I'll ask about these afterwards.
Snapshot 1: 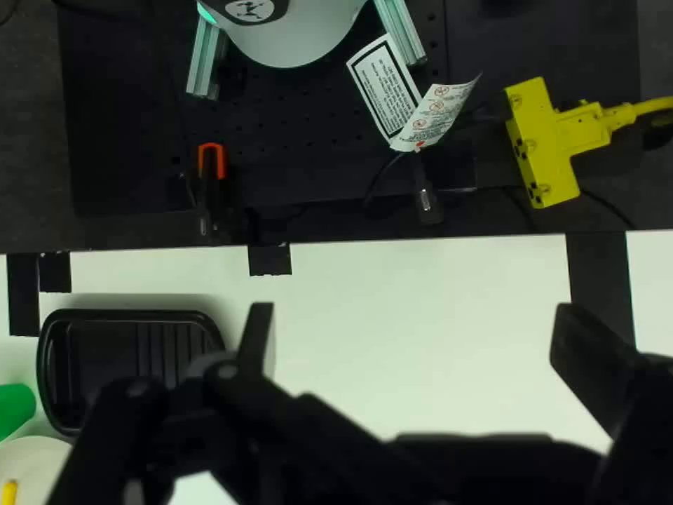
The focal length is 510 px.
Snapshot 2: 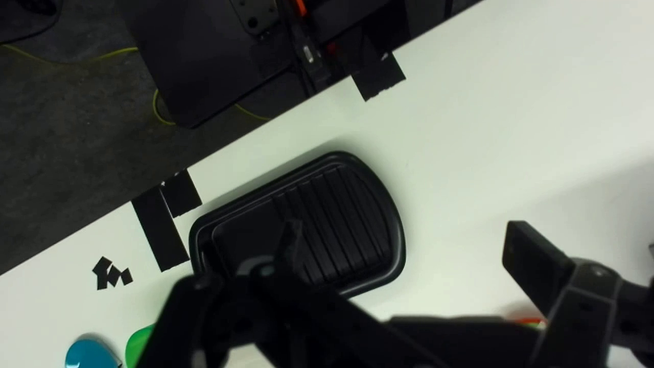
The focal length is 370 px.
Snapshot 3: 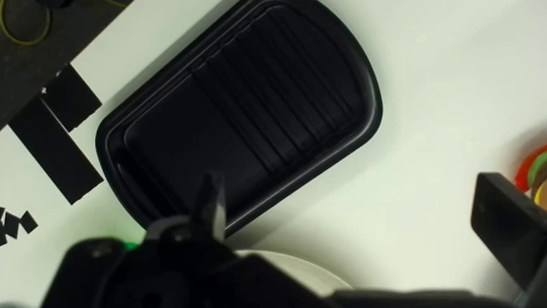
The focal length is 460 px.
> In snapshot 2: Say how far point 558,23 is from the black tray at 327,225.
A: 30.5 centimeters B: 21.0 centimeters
A: 30.5 centimeters
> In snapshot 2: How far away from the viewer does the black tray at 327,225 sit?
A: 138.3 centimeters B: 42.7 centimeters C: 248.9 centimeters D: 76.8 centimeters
B: 42.7 centimeters
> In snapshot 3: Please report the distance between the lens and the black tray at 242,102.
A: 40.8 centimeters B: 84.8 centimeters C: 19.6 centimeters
A: 40.8 centimeters
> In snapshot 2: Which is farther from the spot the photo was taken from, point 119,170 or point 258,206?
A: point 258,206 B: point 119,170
B: point 119,170
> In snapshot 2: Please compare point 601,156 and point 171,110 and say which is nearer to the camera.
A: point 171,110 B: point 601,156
B: point 601,156
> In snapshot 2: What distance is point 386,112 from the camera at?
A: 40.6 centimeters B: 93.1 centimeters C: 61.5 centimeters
A: 40.6 centimeters
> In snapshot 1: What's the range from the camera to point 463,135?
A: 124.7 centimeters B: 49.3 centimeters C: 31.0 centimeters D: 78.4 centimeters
B: 49.3 centimeters
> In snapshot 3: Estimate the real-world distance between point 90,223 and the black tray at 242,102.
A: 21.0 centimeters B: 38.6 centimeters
A: 21.0 centimeters
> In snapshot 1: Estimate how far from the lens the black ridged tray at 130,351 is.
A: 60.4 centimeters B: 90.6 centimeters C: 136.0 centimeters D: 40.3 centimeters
A: 60.4 centimeters
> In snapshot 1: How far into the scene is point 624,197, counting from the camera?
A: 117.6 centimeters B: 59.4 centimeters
A: 117.6 centimeters
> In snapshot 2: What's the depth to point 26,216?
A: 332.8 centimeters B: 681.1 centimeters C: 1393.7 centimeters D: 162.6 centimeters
D: 162.6 centimeters
